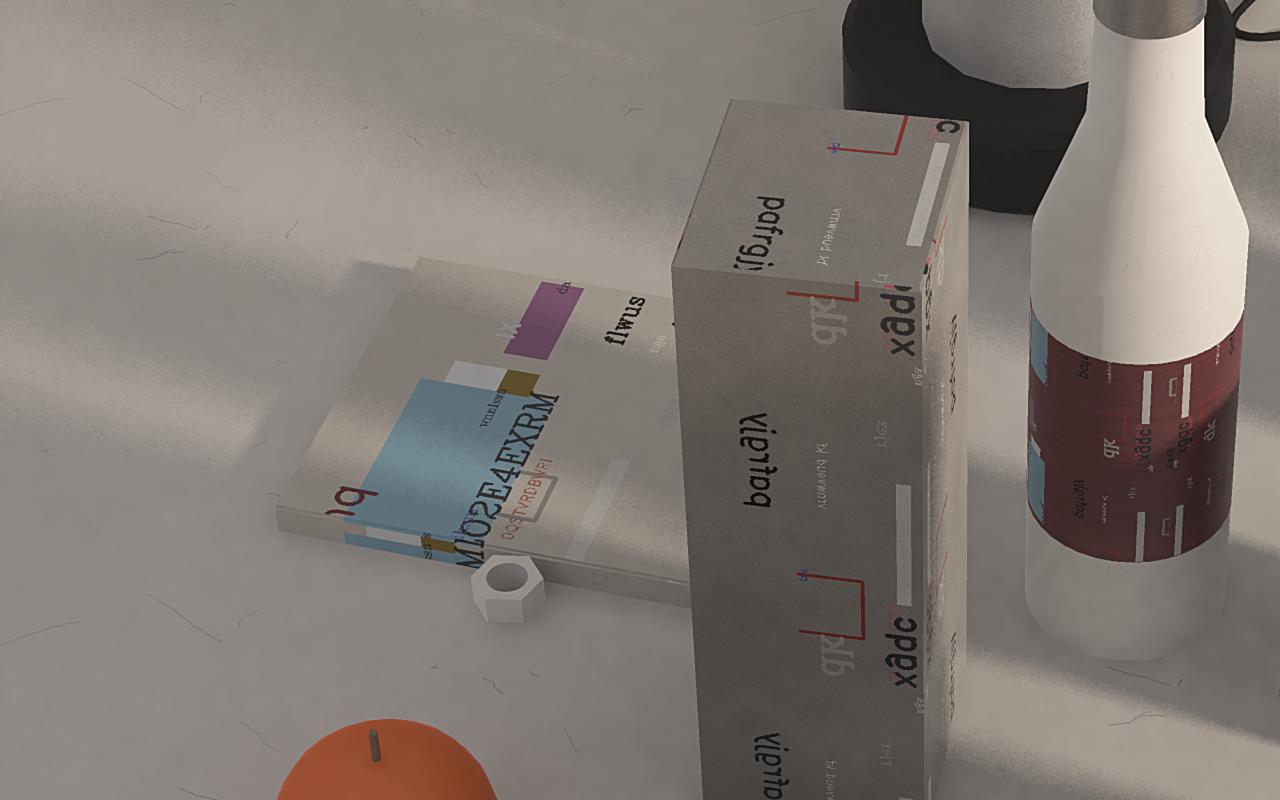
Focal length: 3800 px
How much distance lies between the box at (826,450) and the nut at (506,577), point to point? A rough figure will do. 0.20 m
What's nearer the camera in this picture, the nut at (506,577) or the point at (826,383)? The point at (826,383)
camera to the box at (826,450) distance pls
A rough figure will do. 0.98 m
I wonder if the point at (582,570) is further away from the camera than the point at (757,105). Yes
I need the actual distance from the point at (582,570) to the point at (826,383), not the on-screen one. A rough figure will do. 0.21 m
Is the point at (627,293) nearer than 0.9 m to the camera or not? No
